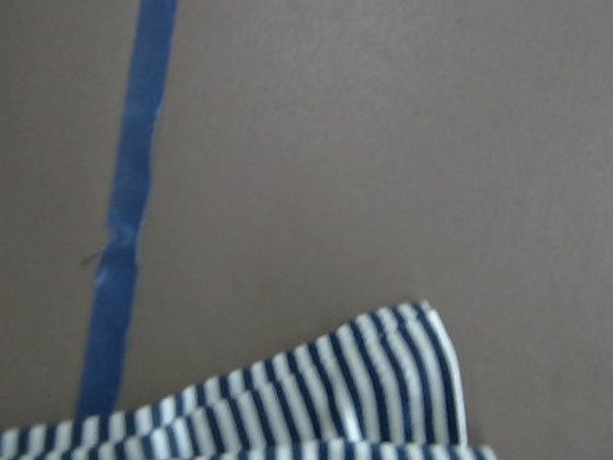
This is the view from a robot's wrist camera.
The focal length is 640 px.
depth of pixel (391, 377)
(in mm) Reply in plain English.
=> The range from the camera to pixel (391, 377) is 173 millimeters.
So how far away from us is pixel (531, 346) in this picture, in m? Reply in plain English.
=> From where the picture was taken, pixel (531, 346) is about 0.191 meters away.
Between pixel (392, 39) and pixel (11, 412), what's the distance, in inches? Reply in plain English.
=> Going straight from pixel (392, 39) to pixel (11, 412) covers 5.7 inches.
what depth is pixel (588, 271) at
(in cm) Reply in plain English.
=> Relative to the camera, pixel (588, 271) sits at a depth of 20.0 centimeters.
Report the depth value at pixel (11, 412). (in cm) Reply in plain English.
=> In this image, the depth of pixel (11, 412) is roughly 15.0 centimeters.
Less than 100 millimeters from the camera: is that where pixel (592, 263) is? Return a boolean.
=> false
